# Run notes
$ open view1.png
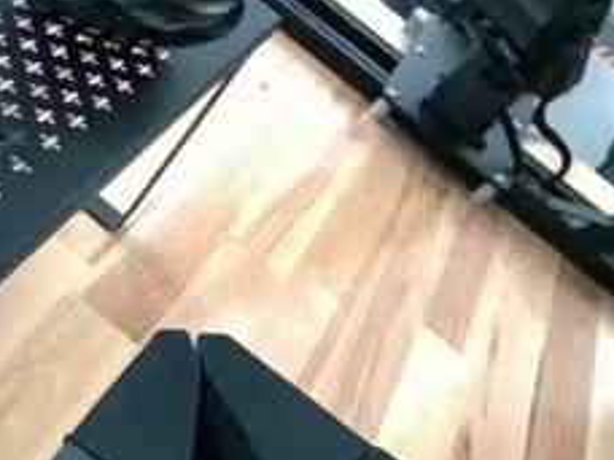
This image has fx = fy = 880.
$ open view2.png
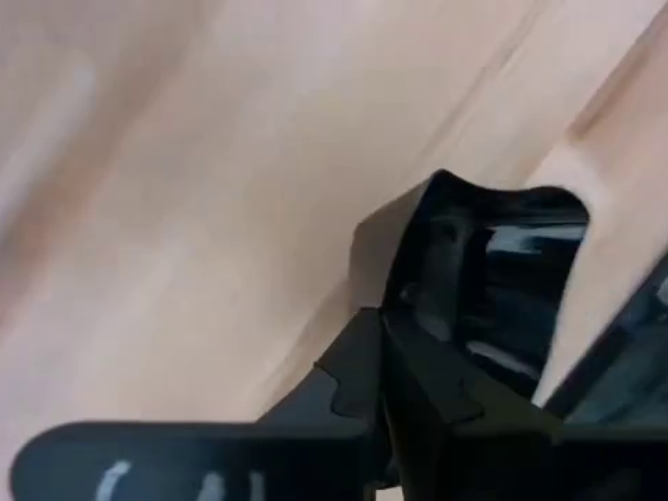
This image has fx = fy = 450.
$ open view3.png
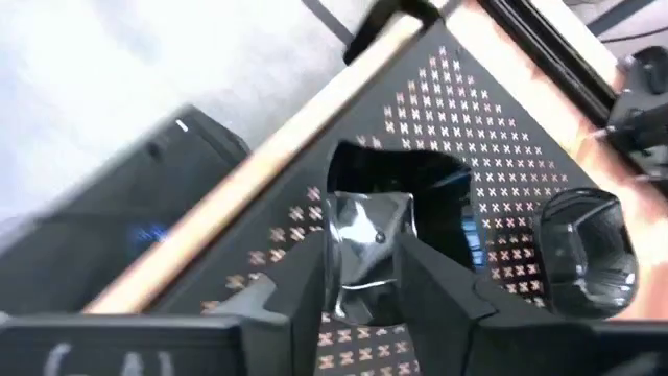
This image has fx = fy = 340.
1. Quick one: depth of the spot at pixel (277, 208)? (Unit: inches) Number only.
7.0
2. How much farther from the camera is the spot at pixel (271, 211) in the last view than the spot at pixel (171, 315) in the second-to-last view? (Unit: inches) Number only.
1.5
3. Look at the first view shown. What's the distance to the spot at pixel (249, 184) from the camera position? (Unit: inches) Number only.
23.0
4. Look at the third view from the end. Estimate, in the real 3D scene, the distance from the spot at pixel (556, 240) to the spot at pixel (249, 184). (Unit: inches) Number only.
12.4
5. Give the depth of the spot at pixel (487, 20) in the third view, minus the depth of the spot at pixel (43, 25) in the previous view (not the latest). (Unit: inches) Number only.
16.7
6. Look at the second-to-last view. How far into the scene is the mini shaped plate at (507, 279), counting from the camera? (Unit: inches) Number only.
5.3
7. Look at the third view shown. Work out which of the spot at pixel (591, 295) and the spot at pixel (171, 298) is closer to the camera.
spot at pixel (171, 298)
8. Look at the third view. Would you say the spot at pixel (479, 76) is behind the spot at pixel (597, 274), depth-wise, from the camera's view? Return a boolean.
True
